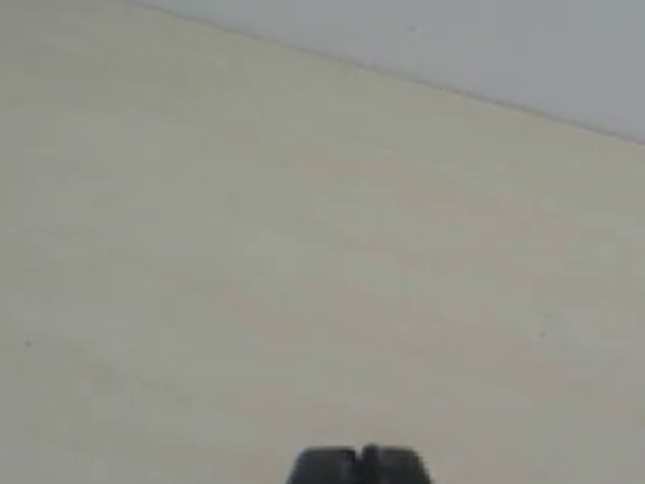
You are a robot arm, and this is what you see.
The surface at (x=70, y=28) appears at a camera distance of 63.9 cm.
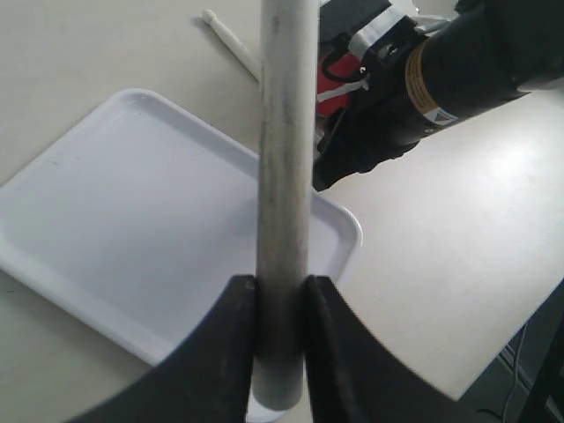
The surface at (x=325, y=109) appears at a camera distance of 43.5 cm.
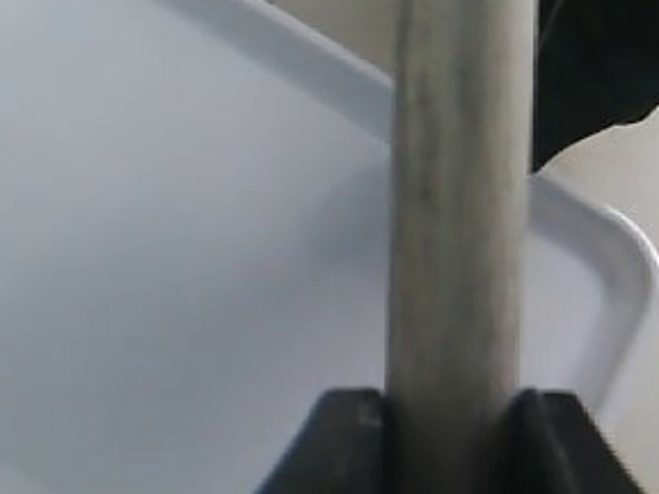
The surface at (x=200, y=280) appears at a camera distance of 36.2 cm.
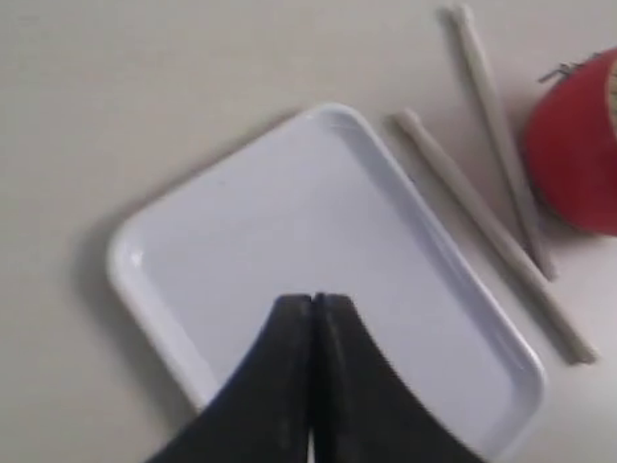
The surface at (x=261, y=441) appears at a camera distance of 7.4 cm.
